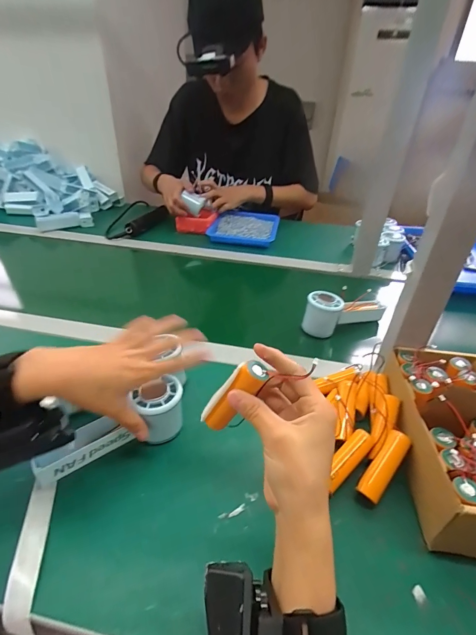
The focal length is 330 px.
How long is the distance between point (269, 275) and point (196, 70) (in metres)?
0.689

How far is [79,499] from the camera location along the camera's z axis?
0.314 metres

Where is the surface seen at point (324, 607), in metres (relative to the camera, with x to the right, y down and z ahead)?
(0.052, 0.176, 0.199)

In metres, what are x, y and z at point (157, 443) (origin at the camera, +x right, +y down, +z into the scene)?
(-0.090, 0.140, 0.364)

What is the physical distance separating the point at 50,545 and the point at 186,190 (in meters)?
0.783

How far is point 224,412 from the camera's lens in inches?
10.97

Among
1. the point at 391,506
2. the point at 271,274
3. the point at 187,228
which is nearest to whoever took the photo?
the point at 391,506

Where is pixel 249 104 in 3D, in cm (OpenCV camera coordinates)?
(3.4, -63.3, 97.4)

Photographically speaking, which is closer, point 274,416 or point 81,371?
point 274,416

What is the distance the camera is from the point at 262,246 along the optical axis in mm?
812

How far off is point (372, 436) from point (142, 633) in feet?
0.859

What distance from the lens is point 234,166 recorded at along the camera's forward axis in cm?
100.2

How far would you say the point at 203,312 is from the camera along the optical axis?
1.420 metres

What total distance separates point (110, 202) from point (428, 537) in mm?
1085

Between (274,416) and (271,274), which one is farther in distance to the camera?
(271,274)

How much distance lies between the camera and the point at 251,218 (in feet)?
3.137

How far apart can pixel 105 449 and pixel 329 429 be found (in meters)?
0.228

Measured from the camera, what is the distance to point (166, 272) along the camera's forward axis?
1.275m

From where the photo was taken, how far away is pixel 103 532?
294 mm

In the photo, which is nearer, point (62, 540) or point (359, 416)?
point (62, 540)

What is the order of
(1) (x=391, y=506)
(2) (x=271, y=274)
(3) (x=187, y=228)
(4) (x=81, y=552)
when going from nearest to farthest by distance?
1. (4) (x=81, y=552)
2. (1) (x=391, y=506)
3. (3) (x=187, y=228)
4. (2) (x=271, y=274)

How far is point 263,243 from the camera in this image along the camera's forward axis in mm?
808

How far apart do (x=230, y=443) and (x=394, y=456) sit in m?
0.169
